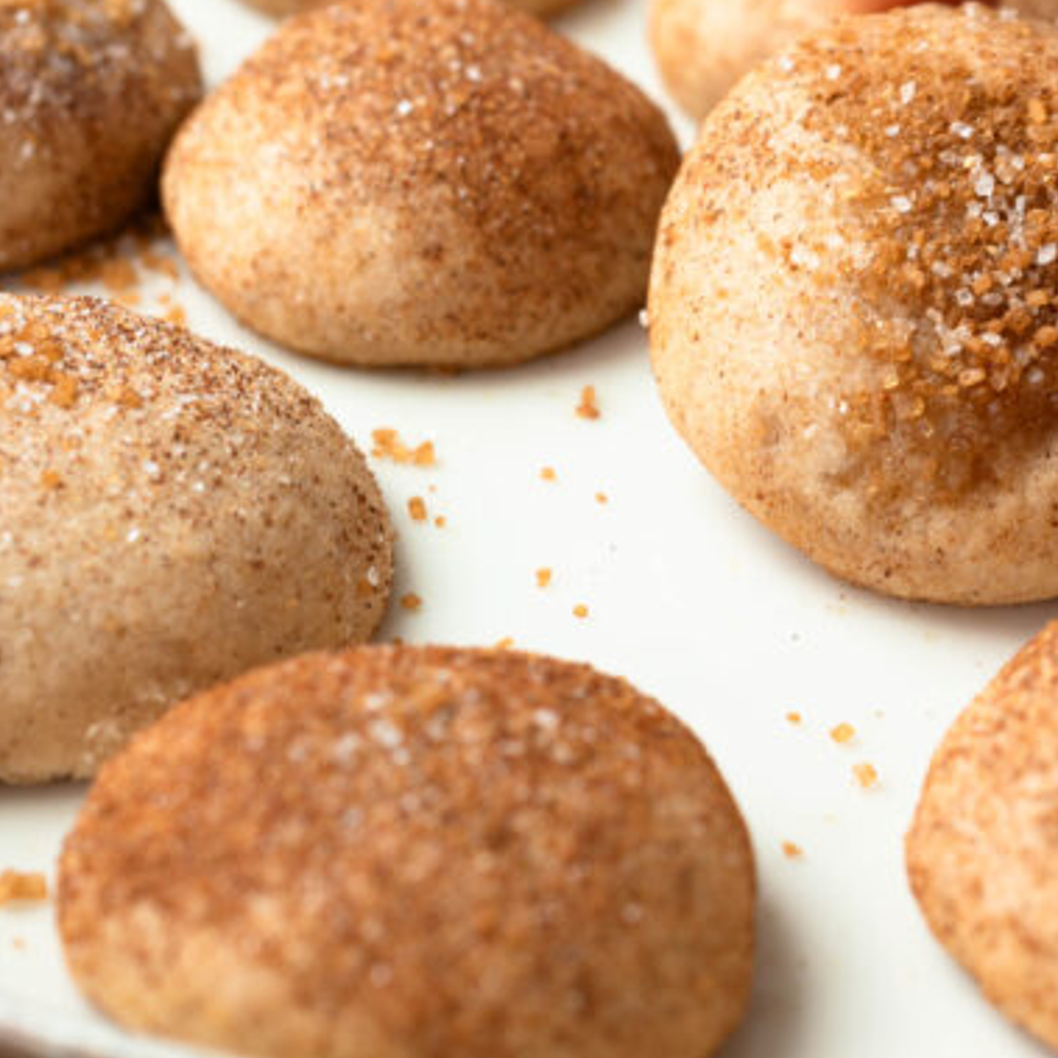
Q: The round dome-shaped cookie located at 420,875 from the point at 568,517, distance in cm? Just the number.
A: 5.5
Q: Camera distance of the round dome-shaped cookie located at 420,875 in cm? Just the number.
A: 23.5
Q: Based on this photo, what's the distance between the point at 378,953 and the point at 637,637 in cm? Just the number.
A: 4.9
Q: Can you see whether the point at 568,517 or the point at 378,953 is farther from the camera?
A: point at 568,517
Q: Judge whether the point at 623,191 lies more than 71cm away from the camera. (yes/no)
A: no
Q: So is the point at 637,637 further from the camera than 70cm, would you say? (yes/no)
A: no
